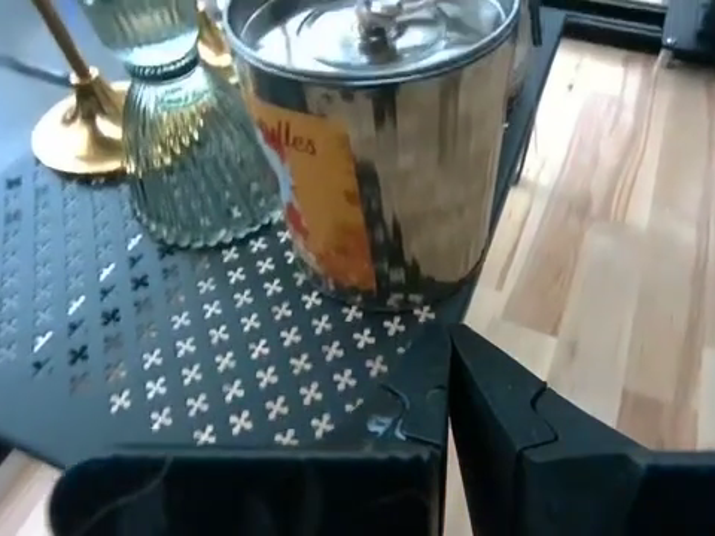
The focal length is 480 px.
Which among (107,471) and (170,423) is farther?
(170,423)

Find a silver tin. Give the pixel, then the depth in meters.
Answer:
[368,142], 0.123 meters

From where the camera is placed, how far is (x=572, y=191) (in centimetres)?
38.3

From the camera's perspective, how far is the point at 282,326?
170mm

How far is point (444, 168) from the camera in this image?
13.2cm

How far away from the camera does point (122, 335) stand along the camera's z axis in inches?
6.80

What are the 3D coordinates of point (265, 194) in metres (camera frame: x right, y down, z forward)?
(-0.037, -0.030, 0.204)

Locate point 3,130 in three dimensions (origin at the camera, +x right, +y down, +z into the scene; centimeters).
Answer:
(-118.7, -46.5, 173.7)

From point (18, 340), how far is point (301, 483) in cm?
17.8

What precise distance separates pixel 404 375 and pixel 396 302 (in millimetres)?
89

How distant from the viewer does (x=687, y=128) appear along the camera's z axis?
419 millimetres

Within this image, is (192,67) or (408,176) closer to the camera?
(408,176)

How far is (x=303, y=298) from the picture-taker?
0.177 metres

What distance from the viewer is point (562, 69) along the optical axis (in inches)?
19.22

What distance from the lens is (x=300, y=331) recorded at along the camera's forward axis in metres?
0.168

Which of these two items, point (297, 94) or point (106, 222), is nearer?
point (297, 94)

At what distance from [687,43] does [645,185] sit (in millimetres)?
202

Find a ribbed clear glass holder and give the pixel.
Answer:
(185, 142)

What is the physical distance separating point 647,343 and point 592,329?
0.035 metres
